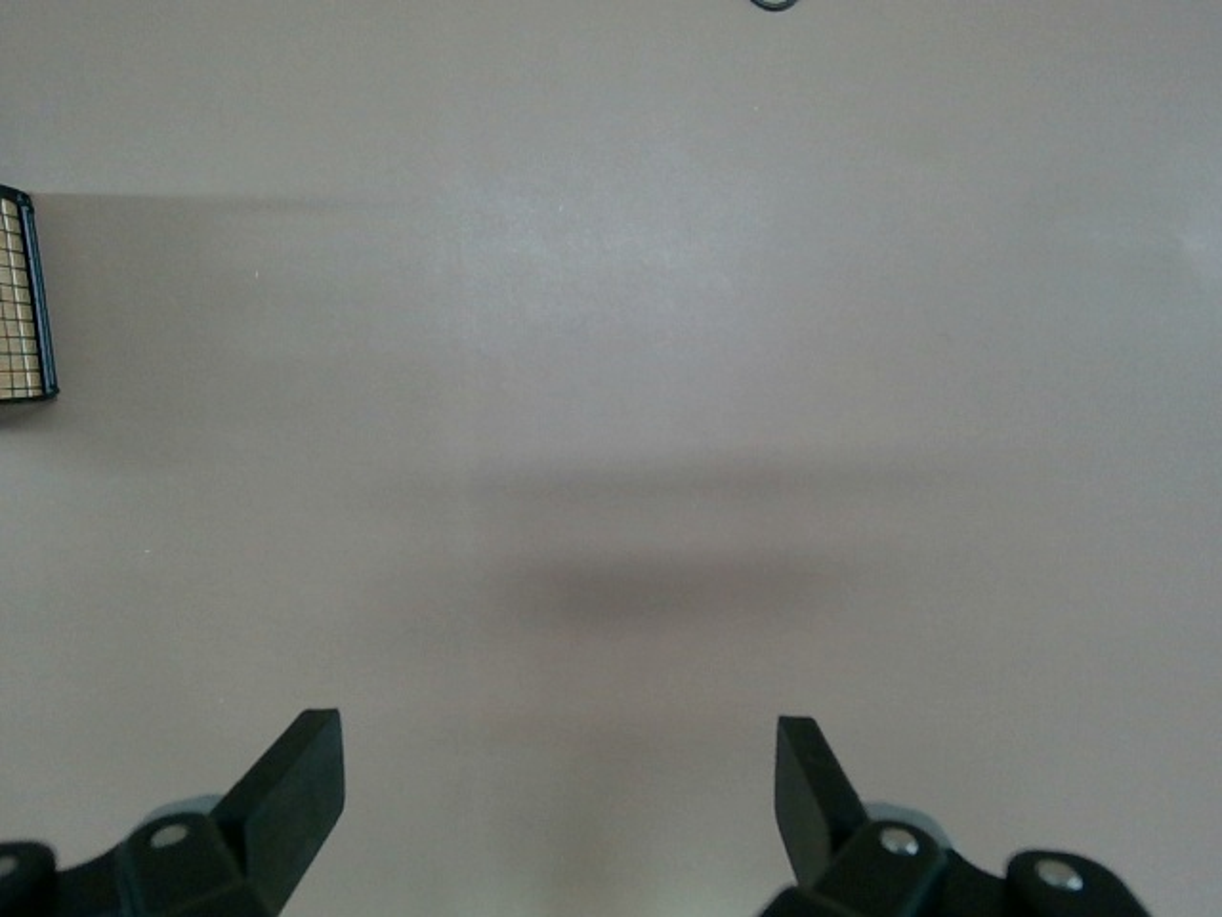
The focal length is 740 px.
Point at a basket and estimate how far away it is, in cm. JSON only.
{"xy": [21, 297], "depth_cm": 55.4}
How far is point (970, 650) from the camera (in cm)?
60.3
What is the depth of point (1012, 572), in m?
0.59
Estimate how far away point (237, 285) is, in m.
0.57
